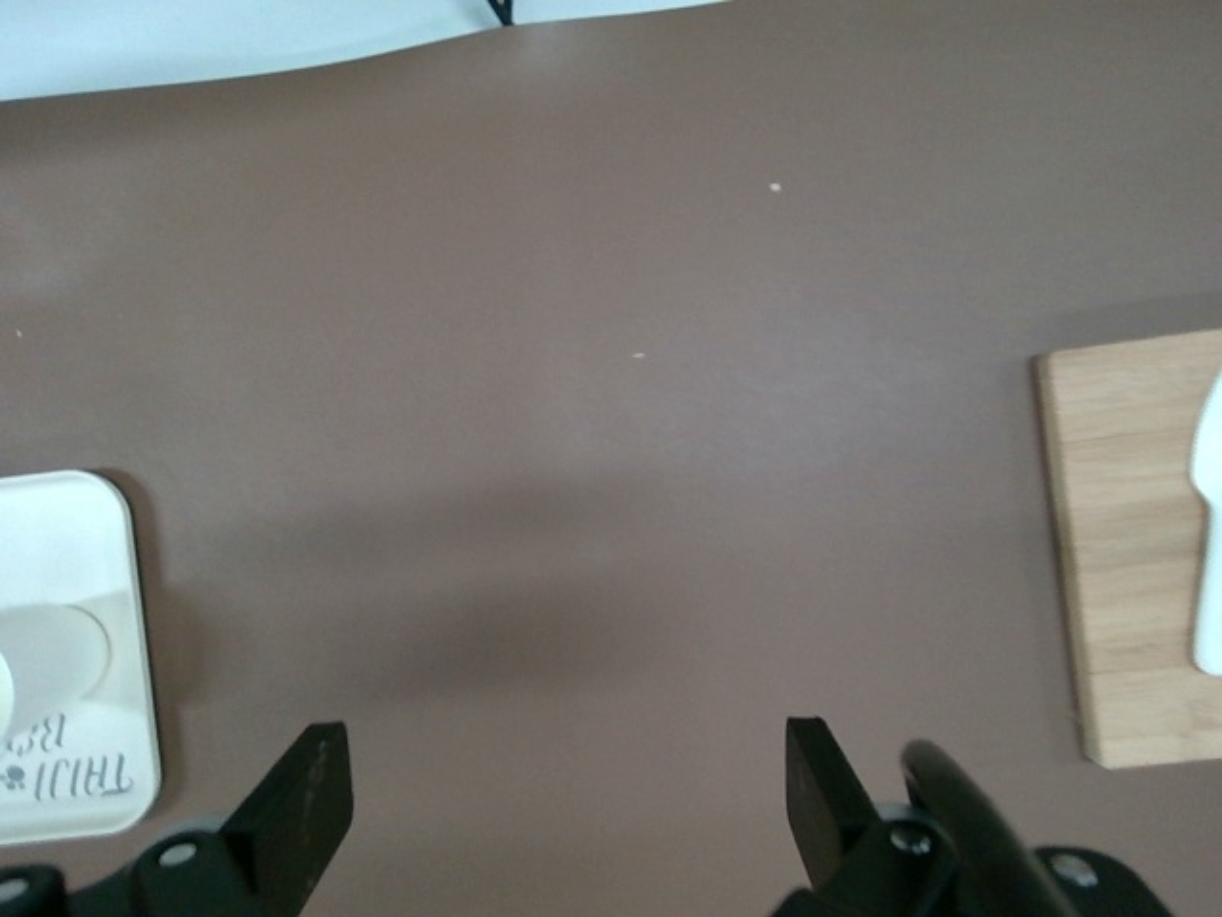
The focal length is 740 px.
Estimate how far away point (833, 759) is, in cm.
12.9
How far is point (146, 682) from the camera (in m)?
0.447
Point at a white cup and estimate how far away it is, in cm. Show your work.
Pixel: (52, 644)
Edges: (55, 606), (55, 713)
Size in pixels = 713 - 606 = 107 px
Physical size ≈ 6.0 cm
Depth = focal length * physical size / size in pixels = 740 * 6.0 / 107 = 41.5 cm
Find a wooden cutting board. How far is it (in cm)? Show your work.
Pixel: (1121, 405)
Edges: (1128, 343), (1169, 761)
Size in pixels = sqrt((1169 - 1128)^2 + (761 - 343)^2) = 420 px
Physical size ≈ 23.6 cm
Depth = focal length * physical size / size in pixels = 740 * 23.6 / 420 = 41.6 cm
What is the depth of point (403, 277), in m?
0.441
